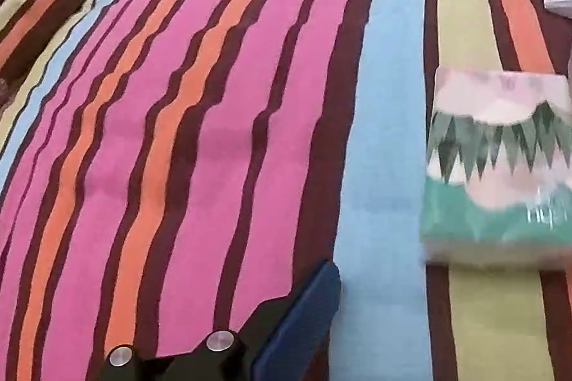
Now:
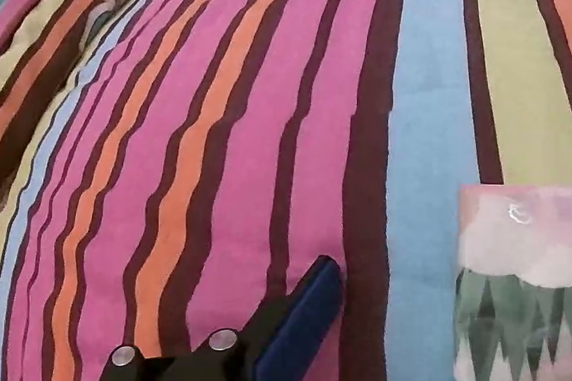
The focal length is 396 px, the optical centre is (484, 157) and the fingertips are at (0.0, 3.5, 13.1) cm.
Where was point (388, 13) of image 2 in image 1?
out of view
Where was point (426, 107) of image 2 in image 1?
[391, 25]
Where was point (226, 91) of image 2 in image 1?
[243, 6]
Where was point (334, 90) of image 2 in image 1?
[327, 10]
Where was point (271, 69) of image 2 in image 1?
out of view
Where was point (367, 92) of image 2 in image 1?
[350, 12]
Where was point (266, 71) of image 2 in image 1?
out of view
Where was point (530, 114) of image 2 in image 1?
[464, 33]
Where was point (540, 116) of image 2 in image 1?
[471, 35]
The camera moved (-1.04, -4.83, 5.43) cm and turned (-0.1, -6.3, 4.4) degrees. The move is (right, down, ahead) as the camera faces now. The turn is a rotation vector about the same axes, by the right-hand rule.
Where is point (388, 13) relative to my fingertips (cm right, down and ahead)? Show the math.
In image 1: out of view, so can't triangulate
Depth ≈ 17.8 cm
Right of the camera ≈ -4.6 cm
Down from the camera ≈ -6.9 cm
Offset = (right, down, depth) − fingertips = (-4.6, -6.9, 17.8) − (0.0, 3.5, 13.1) = (-4.6, -10.4, 4.7) cm
Between the fingers? no
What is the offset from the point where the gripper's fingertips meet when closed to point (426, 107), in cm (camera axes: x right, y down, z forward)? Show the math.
In image 1: (391, 25)
Lens distortion: too large to triangulate
Depth ≈ 14.3 cm
Right of the camera = (x − centre x) × depth ÷ focal length = (426 − 484) × 14.3 ÷ 396 = -2.1 cm
Down from the camera = (y − centre y) × depth ÷ focal length = (107 − 157) × 14.3 ÷ 396 = -1.8 cm
Offset = (right, down, depth) − fingertips = (-2.1, -1.8, 14.3) − (0.0, 3.5, 13.1) = (-2.1, -5.3, 1.2) cm
Between the fingers? no
